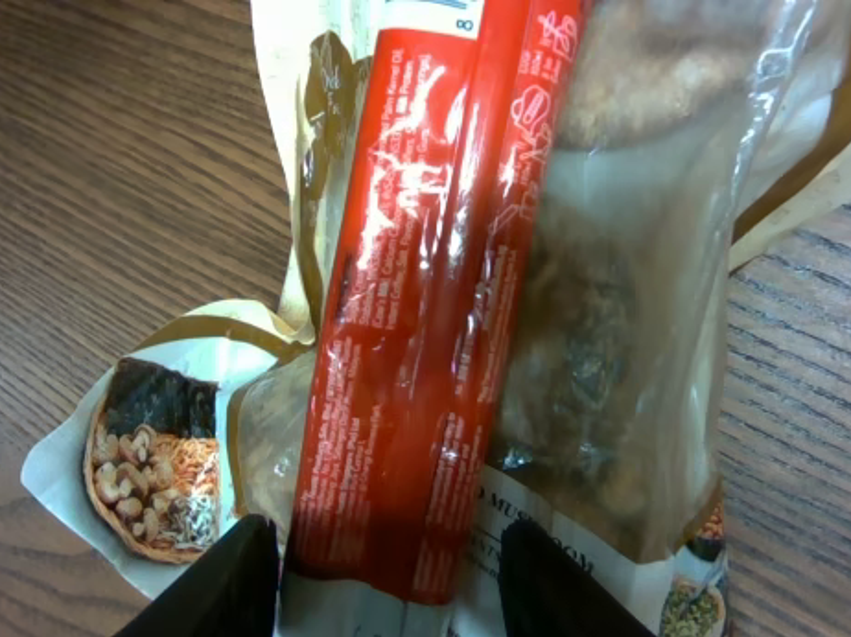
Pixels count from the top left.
The along-axis distance from the fingertips to the glossy red wrapper strip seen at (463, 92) works out to 0.8 inches.
The side offset from the fingertips to the glossy red wrapper strip works out to 0.4 inches to the right.
To be aimed dead at the glossy red wrapper strip, I should move in my camera view up.
